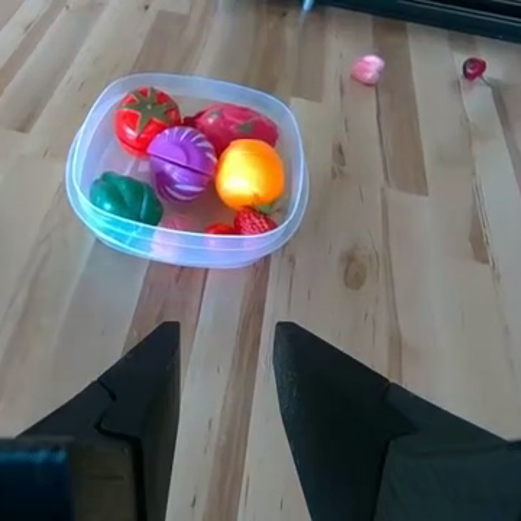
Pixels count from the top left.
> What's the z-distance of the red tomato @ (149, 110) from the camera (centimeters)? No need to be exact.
35 centimeters
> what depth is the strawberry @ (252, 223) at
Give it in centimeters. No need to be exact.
32 centimeters
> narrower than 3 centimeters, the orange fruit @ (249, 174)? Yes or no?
no
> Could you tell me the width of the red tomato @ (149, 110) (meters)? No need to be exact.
0.05 meters
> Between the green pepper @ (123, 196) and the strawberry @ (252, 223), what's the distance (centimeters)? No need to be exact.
9 centimeters
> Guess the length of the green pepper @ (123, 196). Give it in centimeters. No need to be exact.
5 centimeters
